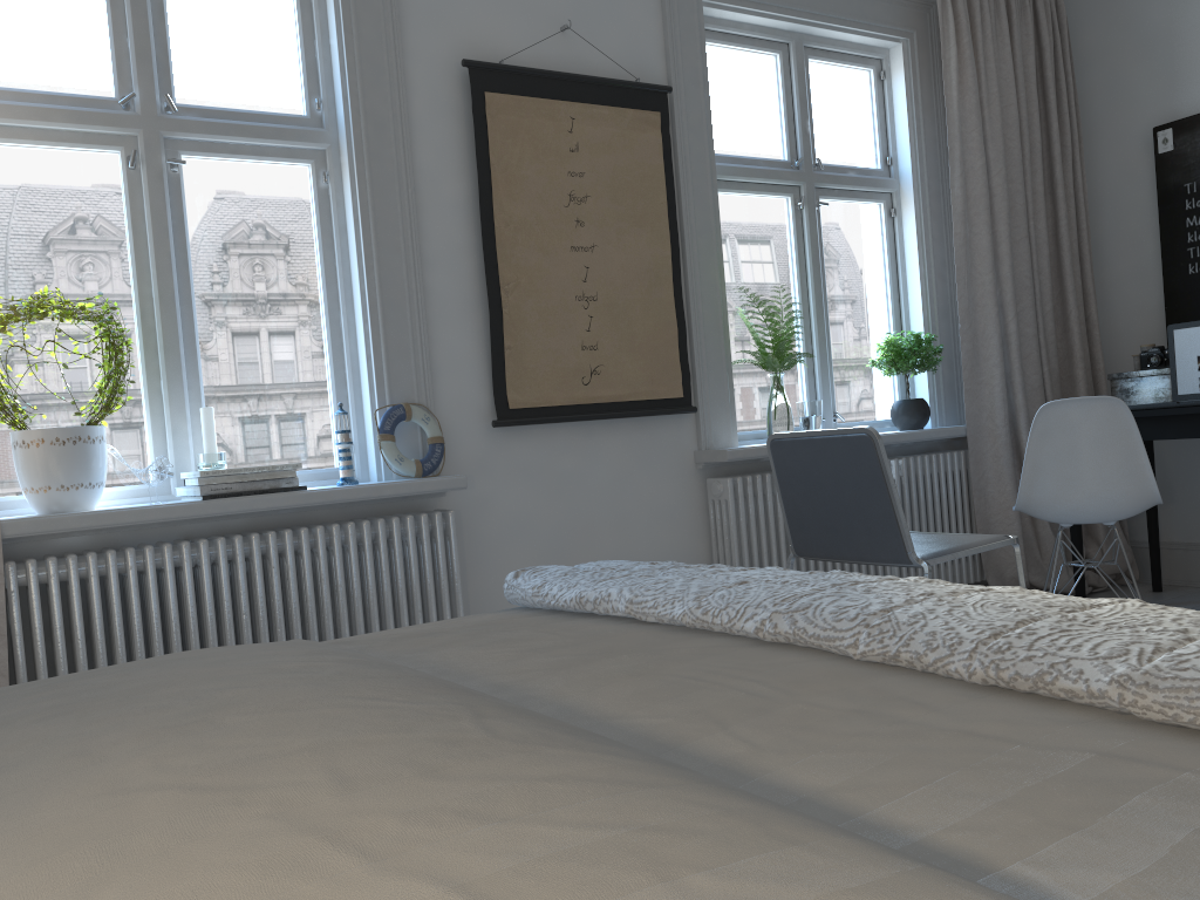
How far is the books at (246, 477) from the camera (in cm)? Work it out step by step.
Edges: (182, 478), (296, 473)
True size ≈ 30.8 cm
Apparent size = √((296 − 182)² + (478 − 473)²) = 114 px
Focal length ≈ 1040 px
Distance = focal length × true size ÷ apparent size = 1040 × 30.8 ÷ 114 = 281.0 cm
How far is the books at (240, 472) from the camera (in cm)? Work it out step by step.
Edges: (181, 476), (299, 469)
True size ≈ 31.9 cm
Apparent size = √((299 − 181)² + (476 − 469)²) = 118 px
Distance = focal length × true size ÷ apparent size = 1040 × 31.9 ÷ 118 = 281.2 cm
